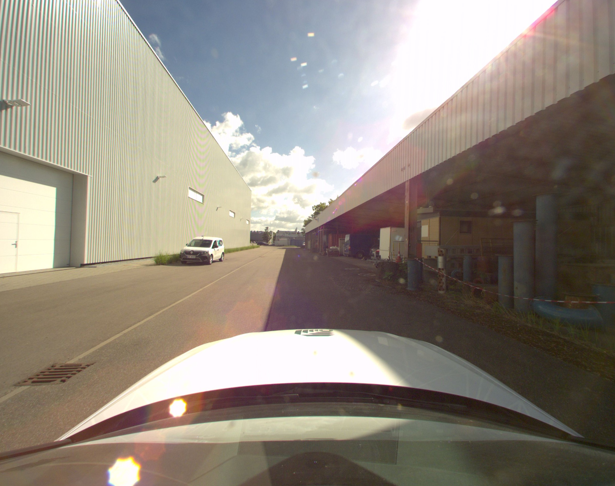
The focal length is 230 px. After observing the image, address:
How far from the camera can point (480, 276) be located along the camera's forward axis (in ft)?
21.9

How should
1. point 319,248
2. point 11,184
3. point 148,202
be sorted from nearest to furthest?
point 11,184 < point 148,202 < point 319,248

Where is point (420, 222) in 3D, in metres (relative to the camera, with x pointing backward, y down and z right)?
(-11.57, -1.00, 5.64)

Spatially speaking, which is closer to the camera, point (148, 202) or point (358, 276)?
point (358, 276)

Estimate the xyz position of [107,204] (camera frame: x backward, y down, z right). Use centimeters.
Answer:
(-1277, -204, -1080)

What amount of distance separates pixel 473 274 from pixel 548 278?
3.01 meters

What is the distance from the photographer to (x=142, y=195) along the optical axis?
15806 millimetres

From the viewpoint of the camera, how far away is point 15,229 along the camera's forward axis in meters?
9.09

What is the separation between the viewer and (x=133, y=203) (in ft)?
48.6

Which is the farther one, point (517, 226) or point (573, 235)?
point (573, 235)

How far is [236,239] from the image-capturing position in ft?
146

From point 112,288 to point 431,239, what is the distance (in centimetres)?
1243

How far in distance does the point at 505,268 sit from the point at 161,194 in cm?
2066

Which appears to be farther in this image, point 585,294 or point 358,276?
point 358,276

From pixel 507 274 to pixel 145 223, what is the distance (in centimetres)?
1920

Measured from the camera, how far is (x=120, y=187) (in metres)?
13.7

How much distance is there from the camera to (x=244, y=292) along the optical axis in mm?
7346

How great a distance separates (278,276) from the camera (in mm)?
10717

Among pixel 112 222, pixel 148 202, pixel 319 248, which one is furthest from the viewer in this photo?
pixel 319 248

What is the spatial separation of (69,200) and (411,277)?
50.5ft

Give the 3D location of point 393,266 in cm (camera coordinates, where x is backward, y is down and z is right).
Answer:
(-864, 84, 317)

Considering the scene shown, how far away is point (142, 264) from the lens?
14.0 m

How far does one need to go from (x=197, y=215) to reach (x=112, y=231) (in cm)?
1232
